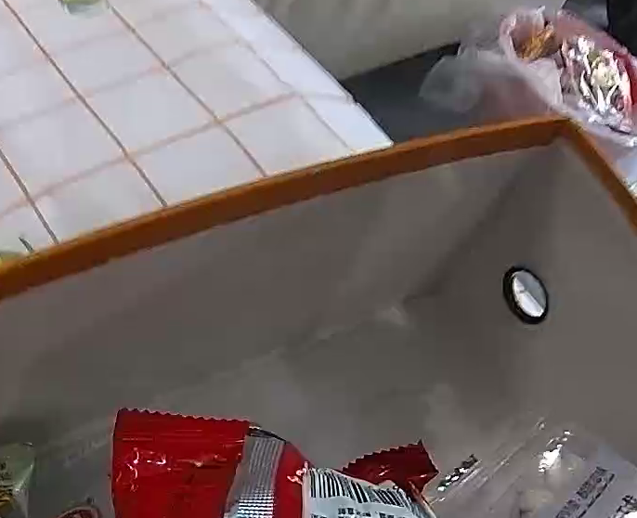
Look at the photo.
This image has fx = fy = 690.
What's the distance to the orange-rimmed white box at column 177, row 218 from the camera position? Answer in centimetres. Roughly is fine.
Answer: 16 centimetres
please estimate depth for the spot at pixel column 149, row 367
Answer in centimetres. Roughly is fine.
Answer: 21 centimetres
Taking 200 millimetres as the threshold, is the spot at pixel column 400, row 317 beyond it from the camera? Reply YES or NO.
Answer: YES
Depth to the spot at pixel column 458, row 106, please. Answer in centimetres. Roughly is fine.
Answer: 80 centimetres
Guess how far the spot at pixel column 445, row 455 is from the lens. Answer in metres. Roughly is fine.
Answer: 0.26 metres
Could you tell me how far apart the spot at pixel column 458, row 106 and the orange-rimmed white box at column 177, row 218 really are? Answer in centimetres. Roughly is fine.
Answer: 70 centimetres
